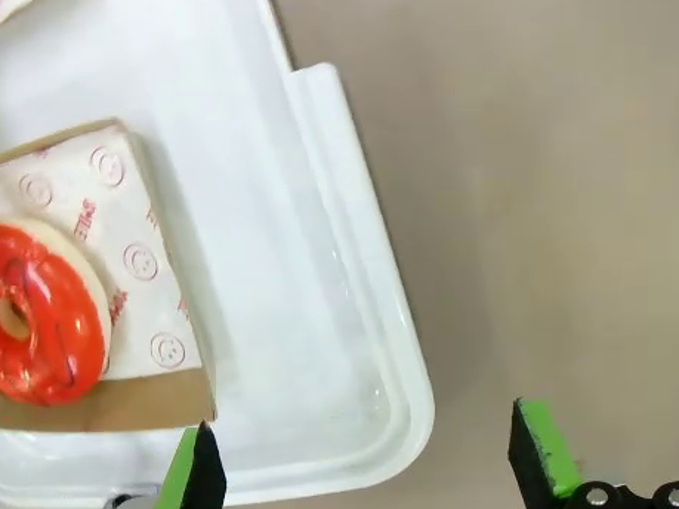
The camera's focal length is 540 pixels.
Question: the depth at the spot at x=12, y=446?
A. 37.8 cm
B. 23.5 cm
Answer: B

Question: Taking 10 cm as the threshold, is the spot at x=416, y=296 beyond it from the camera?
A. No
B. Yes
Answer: B

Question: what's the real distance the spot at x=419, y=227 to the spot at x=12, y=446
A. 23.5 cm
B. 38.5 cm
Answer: A

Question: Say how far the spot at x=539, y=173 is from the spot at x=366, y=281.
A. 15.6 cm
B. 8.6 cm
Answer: B

